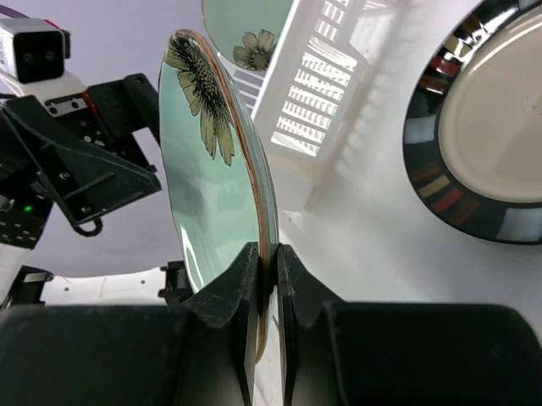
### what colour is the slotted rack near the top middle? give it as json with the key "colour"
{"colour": "white"}

### Quick check: how far is the spot at pixel (x=90, y=285) from the plate @ (x=212, y=169)?
In the real scene, the spot at pixel (x=90, y=285) and the plate @ (x=212, y=169) are separated by 437 mm, point to point.

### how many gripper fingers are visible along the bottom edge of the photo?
two

### If I'm looking through this camera, how far away is the plate @ (x=212, y=169)?
The distance between the lens and the plate @ (x=212, y=169) is 203 mm.

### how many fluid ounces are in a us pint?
16 fluid ounces

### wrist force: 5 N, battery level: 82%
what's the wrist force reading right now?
5 N

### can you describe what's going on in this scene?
a robot gripper is holding a plate with a flower design up on its edge. there's a slotted rack behind it and a dark-rimmed dish off to the right. part of another robot arm can be seen on the left.

### what is distance of the spot at pixel (x=290, y=141) to the camera
The distance from the camera to the spot at pixel (x=290, y=141) is 432 mm.

